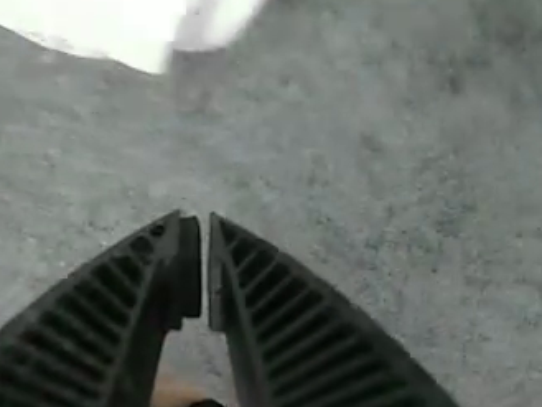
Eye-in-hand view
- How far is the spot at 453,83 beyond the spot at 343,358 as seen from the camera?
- 83 millimetres
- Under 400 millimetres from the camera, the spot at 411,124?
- yes
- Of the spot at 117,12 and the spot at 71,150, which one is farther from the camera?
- the spot at 71,150
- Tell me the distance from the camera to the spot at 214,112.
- 192 millimetres
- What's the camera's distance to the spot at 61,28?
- 177 millimetres
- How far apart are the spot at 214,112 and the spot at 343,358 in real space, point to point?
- 105 millimetres
